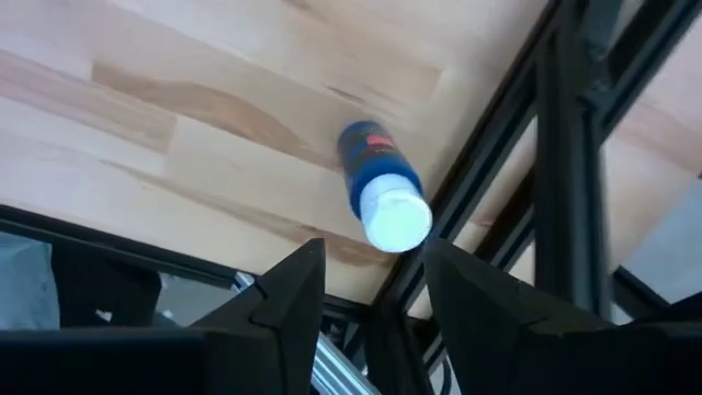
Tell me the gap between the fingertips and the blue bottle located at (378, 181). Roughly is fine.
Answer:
5 centimetres
